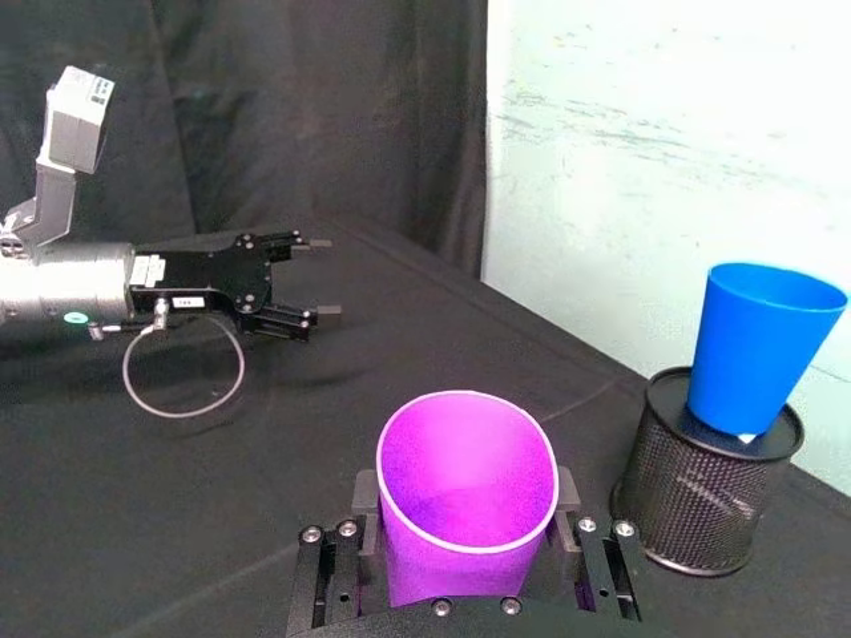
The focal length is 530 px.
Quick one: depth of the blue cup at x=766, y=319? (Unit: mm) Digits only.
246

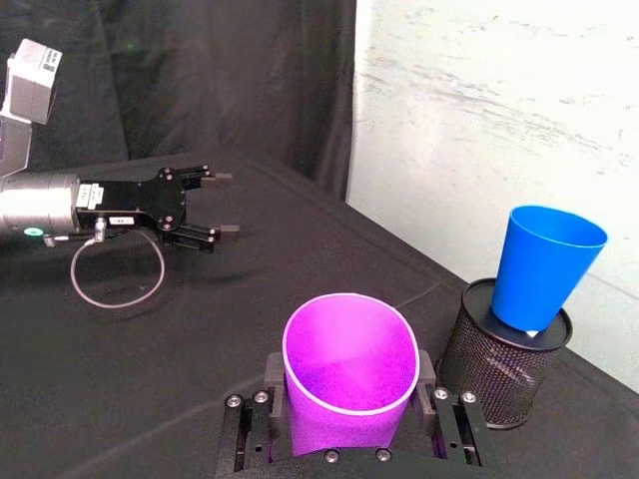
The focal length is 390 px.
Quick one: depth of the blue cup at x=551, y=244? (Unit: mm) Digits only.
252

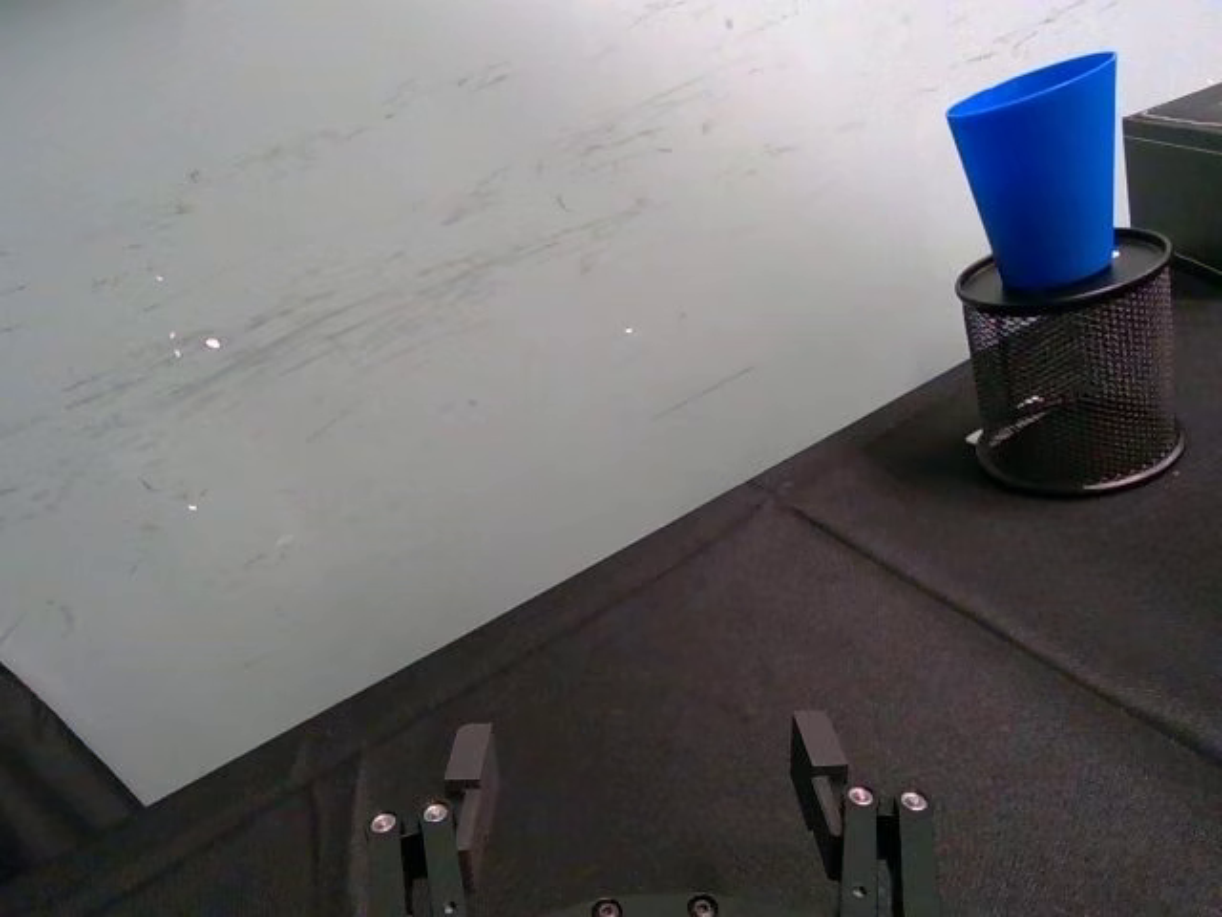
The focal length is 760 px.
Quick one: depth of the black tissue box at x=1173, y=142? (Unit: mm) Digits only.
472

